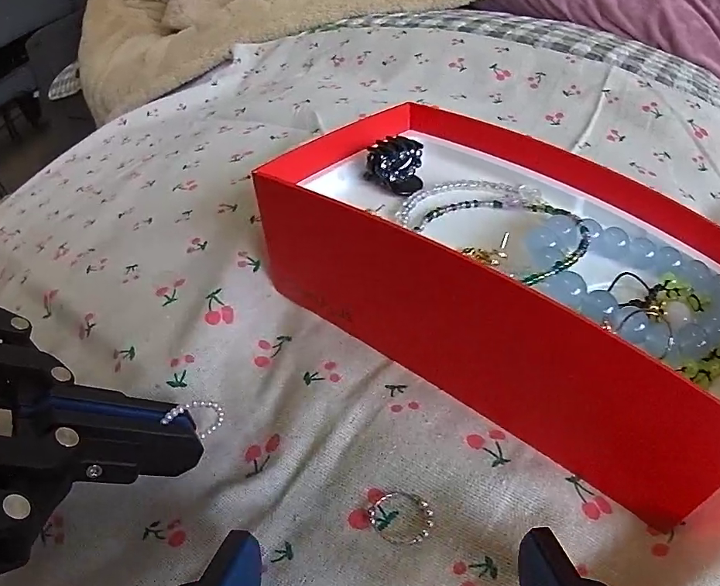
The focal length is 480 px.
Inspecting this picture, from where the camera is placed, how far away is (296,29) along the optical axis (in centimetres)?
50.6

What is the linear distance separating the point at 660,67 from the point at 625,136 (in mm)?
138

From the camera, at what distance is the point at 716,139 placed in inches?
10.47

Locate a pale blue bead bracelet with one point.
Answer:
(646, 273)

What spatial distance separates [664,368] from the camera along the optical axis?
0.09 meters

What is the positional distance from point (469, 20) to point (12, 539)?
0.53 m

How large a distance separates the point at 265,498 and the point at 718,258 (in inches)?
7.22

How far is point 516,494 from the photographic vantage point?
12.5 cm

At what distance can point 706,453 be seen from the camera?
90 mm

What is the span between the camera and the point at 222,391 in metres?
0.17

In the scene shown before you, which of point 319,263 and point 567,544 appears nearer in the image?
point 567,544

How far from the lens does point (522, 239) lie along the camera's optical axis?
16.1cm

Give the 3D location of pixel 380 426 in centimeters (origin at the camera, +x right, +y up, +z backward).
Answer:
(0.6, -4.2, -14.8)

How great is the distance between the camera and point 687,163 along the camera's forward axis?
0.27 m

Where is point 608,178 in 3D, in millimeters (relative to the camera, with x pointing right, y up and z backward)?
(94, 50, -166)

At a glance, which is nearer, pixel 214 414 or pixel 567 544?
pixel 567 544

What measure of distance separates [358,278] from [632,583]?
0.418 ft

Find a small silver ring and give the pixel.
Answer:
(402, 517)

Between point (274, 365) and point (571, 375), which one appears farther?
point (274, 365)
